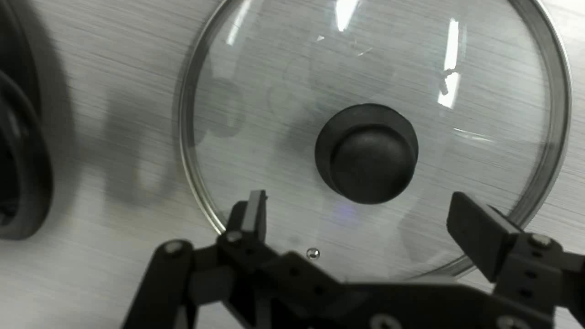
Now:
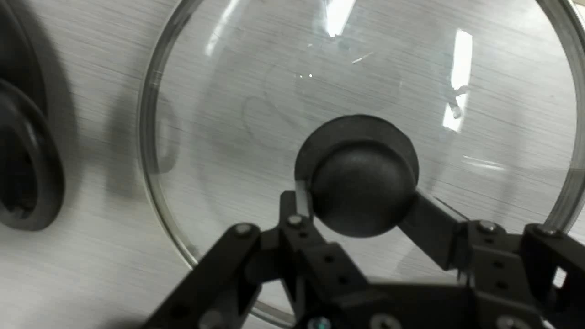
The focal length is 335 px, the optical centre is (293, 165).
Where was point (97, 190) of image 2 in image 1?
[95, 194]
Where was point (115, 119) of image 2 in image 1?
[116, 116]
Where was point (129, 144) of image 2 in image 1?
[131, 144]
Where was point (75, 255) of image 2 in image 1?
[70, 267]
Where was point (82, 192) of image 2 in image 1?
[79, 197]
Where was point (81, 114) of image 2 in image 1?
[79, 110]
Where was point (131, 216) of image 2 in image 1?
[133, 224]
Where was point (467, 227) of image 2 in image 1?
on the gripper
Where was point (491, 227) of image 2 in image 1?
on the gripper
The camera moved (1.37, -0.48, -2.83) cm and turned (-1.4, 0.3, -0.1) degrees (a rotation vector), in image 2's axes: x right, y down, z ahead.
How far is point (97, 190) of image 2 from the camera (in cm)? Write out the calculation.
Match in image 1: (95, 194)
Lens distortion: small
Without the rotation = (95, 194) rotated by (1.4, -0.3, 0.1) degrees = (93, 185)
Parallax in y = 185 − 190 = -5 px, too small to triangulate
Depth by eye ≈ 29.7 cm
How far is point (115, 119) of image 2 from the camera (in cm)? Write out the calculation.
Match in image 1: (116, 116)
Lens distortion: small
Without the rotation = (116, 116) rotated by (1.4, -0.3, 0.1) degrees = (113, 107)
Parallax in y = 107 − 119 = -12 px
Pixels from centre = 107 − 165 = -58 px
Depth = (focal length × move down − pixels from centre × move ahead) / parallax = (335 × (-0.48) − (-58) × (-2.83)) / (-12) = (-160.8 − 164.14) / (-12) = -324.94 / (-12) = 27.1 cm
